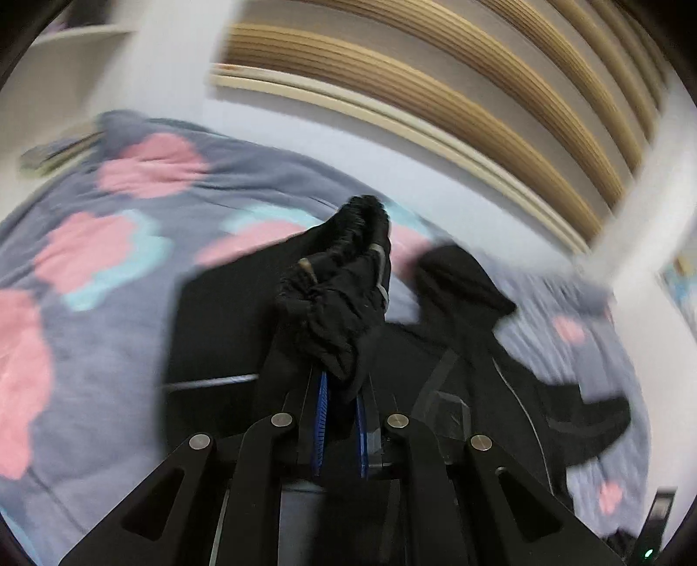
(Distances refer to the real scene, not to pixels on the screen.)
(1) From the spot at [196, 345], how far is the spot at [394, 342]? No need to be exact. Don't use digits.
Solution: Twenty-six centimetres
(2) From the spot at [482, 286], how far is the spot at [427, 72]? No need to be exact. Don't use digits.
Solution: Fifty centimetres
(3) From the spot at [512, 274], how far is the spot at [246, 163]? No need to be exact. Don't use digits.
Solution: Eighty-three centimetres
